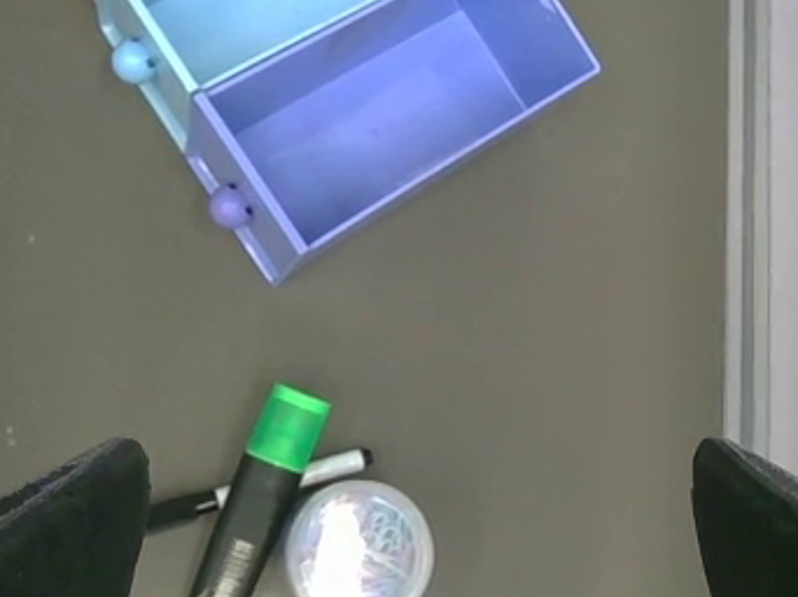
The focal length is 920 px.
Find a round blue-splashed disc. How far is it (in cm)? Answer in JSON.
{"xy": [360, 551], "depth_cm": 36.3}
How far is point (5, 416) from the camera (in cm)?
38.3
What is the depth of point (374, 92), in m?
0.45
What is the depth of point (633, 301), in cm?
48.1
